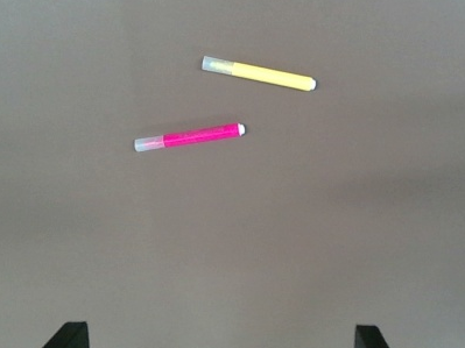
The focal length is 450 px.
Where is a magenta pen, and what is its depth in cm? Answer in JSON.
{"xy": [189, 137], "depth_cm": 55.0}
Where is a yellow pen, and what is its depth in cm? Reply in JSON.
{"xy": [256, 75], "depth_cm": 52.5}
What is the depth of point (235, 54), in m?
0.520
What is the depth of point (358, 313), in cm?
64.3
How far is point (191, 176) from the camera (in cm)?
56.8
